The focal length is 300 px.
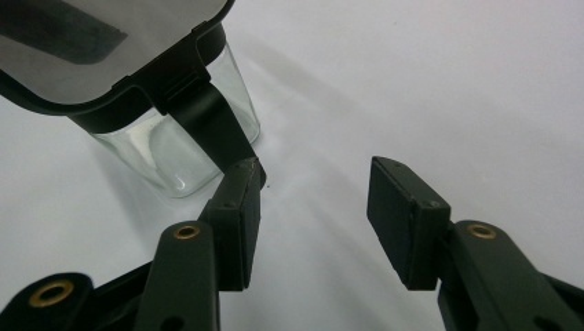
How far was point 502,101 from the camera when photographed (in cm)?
17.1

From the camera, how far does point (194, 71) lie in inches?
4.12

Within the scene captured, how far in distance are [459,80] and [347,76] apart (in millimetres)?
69

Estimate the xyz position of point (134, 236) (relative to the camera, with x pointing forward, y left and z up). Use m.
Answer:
(0.166, 0.088, -0.040)

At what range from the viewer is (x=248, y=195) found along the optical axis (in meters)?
0.083

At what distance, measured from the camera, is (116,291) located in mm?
61

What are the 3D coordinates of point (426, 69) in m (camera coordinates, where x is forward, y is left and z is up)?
(0.193, -0.087, 0.062)

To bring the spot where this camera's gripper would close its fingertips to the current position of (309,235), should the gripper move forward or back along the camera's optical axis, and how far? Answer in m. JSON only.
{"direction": "forward", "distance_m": 0.038}

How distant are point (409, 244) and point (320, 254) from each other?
0.076m

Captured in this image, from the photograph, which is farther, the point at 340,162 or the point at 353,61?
the point at 353,61

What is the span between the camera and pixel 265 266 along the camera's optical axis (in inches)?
5.73

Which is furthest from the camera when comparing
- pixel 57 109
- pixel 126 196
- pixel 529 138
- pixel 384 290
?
pixel 126 196

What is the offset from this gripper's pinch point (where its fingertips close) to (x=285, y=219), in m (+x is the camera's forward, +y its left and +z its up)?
(0.044, 0.012, -0.022)

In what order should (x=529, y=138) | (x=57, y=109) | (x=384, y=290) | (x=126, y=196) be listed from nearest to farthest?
(x=57, y=109), (x=384, y=290), (x=529, y=138), (x=126, y=196)

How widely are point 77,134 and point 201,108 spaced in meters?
0.167

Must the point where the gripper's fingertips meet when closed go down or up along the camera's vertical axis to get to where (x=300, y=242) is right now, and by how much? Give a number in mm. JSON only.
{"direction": "down", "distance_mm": 32}

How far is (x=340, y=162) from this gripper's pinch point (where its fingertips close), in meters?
0.060

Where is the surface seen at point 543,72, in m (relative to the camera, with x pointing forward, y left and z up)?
(0.176, -0.150, 0.055)

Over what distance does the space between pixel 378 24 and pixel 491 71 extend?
86mm

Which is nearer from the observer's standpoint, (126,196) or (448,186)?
(448,186)

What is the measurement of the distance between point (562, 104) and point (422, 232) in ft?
0.516

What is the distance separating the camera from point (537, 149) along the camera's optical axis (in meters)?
0.152

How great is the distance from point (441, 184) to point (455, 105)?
2.13 inches

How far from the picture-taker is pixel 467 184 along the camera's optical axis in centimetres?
14.9

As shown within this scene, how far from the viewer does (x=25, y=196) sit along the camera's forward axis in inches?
7.68

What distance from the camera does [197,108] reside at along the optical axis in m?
0.106
